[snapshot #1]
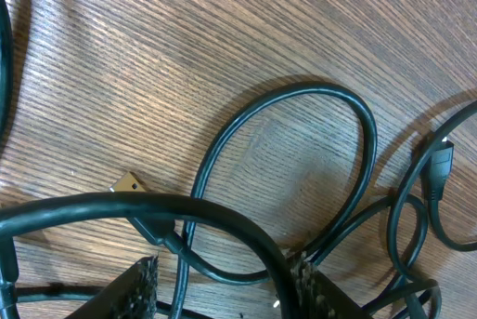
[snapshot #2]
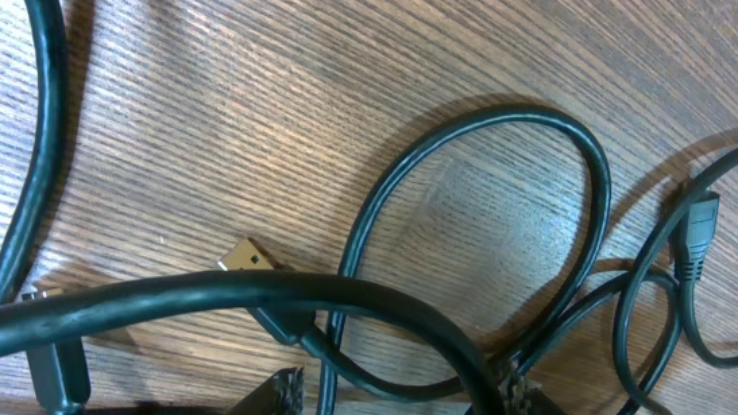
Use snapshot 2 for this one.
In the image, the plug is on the right.
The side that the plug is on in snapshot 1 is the right.
